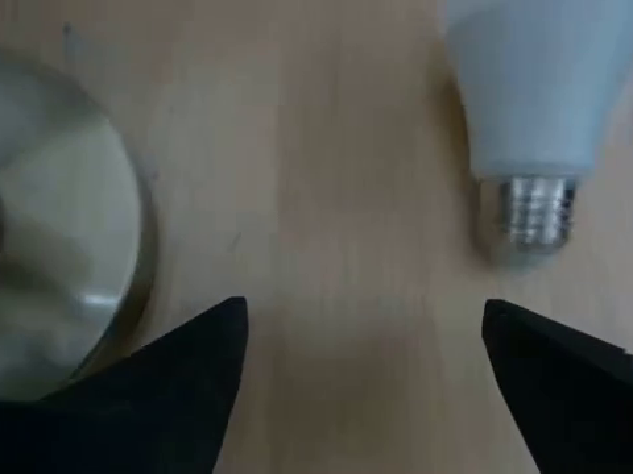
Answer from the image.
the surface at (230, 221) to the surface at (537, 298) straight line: 10 centimetres
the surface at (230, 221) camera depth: 12 centimetres
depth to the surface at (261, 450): 11 centimetres
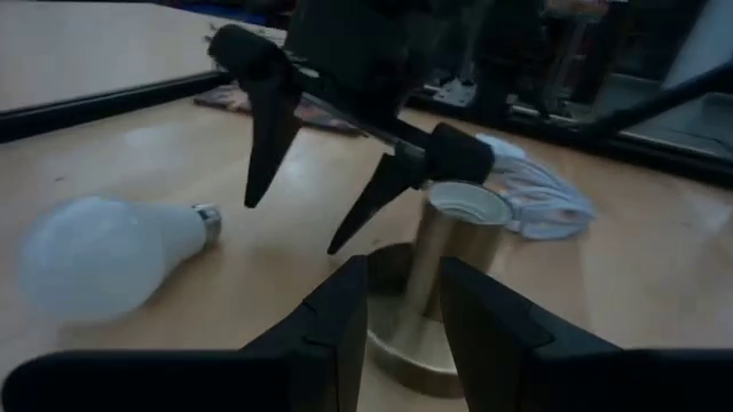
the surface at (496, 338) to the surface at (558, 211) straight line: 28 centimetres
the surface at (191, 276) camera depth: 21 centimetres
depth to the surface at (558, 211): 31 centimetres
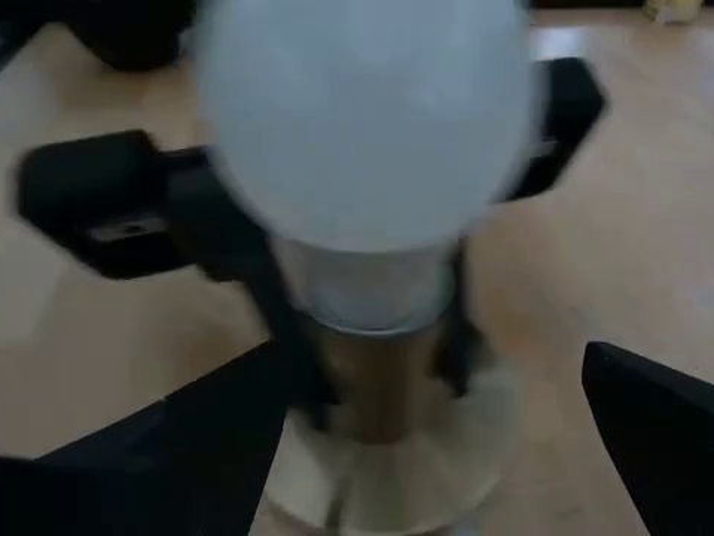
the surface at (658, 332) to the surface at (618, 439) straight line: 14 centimetres
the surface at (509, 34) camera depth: 7 centimetres
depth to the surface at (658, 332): 20 centimetres
